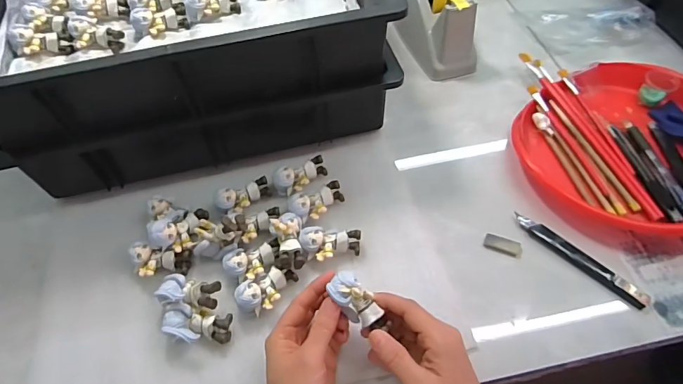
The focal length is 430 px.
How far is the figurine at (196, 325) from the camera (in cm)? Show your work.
Edge pixels: (162, 318), (231, 333)
Real span across the line of sight ≈ 6.8 cm
Span in pixels = √((231 - 162)² + (333 - 318)²) = 71 px
Distance from the camera = focal length × real span / span in pixels = 430 × 6.8 / 71 = 41.2 cm
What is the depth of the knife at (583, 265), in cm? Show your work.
Edge pixels: (514, 212), (648, 305)
Real span across the line of sight ≈ 16.3 cm
Span in pixels = √((648 - 514)² + (305 - 212)²) = 163 px
Distance from the camera = focal length × real span / span in pixels = 430 × 16.3 / 163 = 43.0 cm
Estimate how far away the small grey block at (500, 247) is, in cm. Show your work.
Edge pixels: (483, 239), (522, 252)
Real span across the line of sight ≈ 4.2 cm
Span in pixels = √((522 - 483)² + (252 - 239)²) = 41 px
Distance from the camera = focal length × real span / span in pixels = 430 × 4.2 / 41 = 44.0 cm
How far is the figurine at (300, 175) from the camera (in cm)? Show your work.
Edge pixels: (274, 186), (325, 168)
Real span across the line of sight ≈ 6.3 cm
Span in pixels = √((325 - 274)² + (186 - 168)²) = 54 px
Distance from the camera = focal length × real span / span in pixels = 430 × 6.3 / 54 = 50.2 cm
